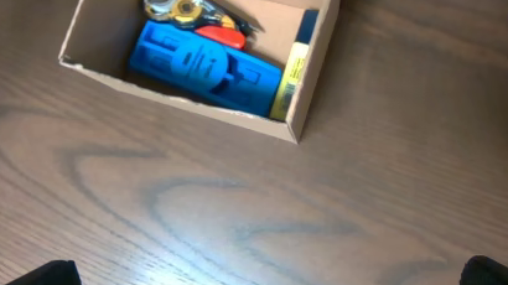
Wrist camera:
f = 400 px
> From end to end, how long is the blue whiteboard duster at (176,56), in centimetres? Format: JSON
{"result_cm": 14.2}
